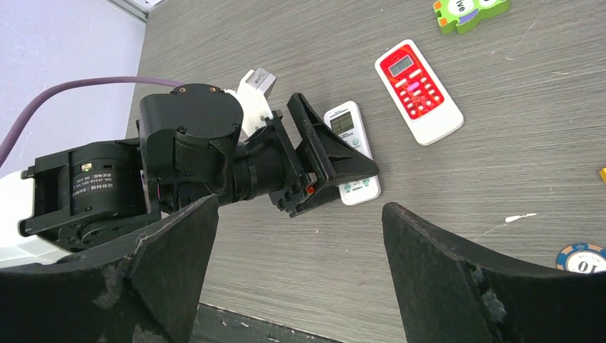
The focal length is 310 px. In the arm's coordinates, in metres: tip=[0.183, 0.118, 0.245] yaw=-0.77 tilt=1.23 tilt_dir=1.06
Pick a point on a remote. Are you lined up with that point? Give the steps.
Remote: pixel (432, 116)
Spot straight below the gripper: (427, 234)
Offset right in the picture ≈ 0.021 m
Offset up in the picture ≈ 0.128 m
Picture right, in the arm's axes = (cos(yaw), sin(yaw)) = (cos(-0.77), sin(-0.77)) = (0.718, -0.696)
Picture up, in the arm's axes = (-sin(yaw), cos(yaw)) = (0.696, 0.718)
Move = offset right × picture right + offset up × picture up = 0.021 × (0.718, -0.696) + 0.128 × (0.696, 0.718) = (0.104, 0.077) m
New position = tip + move = (0.183, 0.118) + (0.104, 0.077) = (0.287, 0.195) m
Length of the move = √(0.104² + 0.077²) = 0.129 m
Lined up (within 0.02 m)? 0.129 ≥ 0.02, so no
